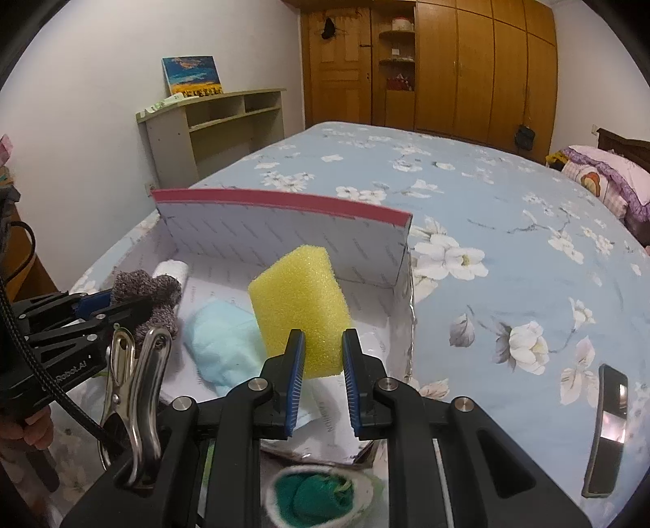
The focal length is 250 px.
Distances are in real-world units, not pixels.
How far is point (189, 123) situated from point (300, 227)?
1.619 metres

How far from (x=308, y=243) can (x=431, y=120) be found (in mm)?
2653

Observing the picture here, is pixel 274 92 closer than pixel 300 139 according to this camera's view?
No

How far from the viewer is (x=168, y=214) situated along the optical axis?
9.63 inches

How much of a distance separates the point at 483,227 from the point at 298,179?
34.3 centimetres

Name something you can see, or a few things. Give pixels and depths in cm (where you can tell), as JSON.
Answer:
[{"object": "flowered bedspread", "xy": [508, 228], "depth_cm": 34.5}, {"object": "yellow sponge", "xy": [300, 313], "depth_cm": 12.5}, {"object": "phone", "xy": [607, 410]}]

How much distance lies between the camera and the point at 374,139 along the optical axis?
30.92 inches

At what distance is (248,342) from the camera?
0.562 feet

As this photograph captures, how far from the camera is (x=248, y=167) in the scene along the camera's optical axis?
0.557 meters

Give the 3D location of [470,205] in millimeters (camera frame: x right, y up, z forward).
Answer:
(268, 124, 396)

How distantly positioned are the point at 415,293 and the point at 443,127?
2.642 m

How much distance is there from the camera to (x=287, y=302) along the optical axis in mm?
130

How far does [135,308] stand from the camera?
0.141 metres

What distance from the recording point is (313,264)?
125 mm

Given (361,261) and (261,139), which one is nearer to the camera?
(361,261)

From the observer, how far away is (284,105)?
7.907 feet

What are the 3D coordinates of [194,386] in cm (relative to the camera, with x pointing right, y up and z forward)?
(-10.5, -9.1, 16.5)

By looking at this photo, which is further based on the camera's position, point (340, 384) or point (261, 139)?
point (261, 139)
